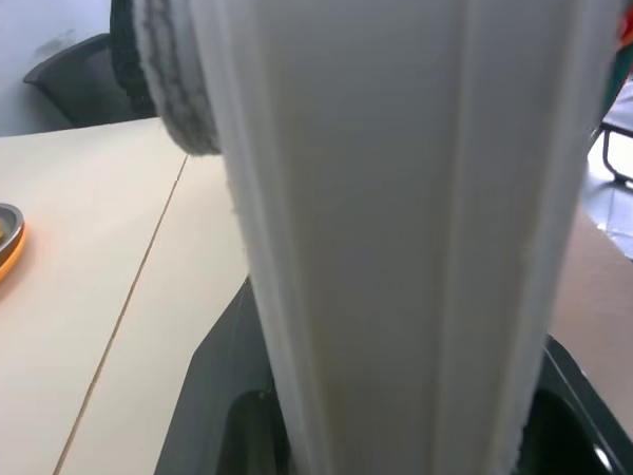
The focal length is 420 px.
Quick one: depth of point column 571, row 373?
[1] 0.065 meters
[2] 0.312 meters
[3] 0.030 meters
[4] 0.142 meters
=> 1
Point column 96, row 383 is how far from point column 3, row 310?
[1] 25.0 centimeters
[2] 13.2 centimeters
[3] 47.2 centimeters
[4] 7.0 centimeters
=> 2
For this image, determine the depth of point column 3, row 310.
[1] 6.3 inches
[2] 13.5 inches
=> 2
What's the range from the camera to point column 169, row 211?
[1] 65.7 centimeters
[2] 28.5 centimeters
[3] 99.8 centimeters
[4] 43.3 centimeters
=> 4
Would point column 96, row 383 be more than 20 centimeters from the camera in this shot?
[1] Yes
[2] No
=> 1
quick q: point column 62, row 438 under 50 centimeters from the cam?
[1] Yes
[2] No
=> 1
